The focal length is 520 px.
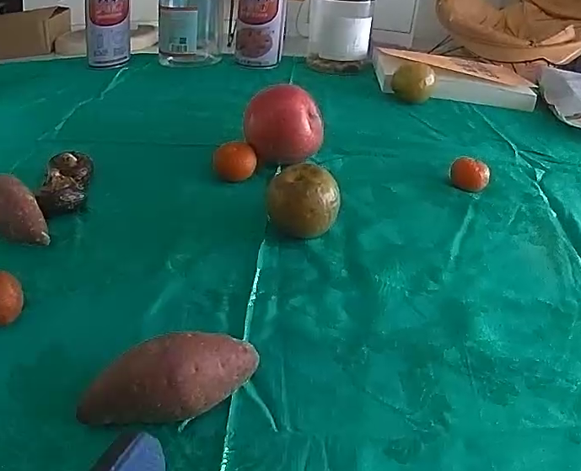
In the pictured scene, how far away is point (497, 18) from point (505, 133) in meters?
1.91

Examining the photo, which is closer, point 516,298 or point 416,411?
point 416,411

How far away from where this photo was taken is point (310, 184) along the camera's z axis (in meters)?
0.33

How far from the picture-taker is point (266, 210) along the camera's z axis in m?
0.38

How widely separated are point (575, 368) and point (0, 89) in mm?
727

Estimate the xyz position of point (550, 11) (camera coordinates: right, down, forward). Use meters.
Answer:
(1.182, -1.110, 2.101)

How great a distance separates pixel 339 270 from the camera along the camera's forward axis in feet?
1.08

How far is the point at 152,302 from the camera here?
299 millimetres

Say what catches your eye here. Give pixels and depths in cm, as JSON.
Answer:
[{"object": "green tablecloth", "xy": [457, 343], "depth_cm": 27.7}]

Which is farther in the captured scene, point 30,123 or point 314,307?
point 30,123

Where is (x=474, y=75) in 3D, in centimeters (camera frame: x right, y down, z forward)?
(23.1, -21.3, 62.5)

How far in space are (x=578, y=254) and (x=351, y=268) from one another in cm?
18.5

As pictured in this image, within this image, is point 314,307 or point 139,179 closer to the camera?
point 314,307

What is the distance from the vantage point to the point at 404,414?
237 mm

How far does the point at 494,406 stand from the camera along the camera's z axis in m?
0.24

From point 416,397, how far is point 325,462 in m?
0.06

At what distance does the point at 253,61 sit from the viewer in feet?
2.21

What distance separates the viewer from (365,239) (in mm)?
358
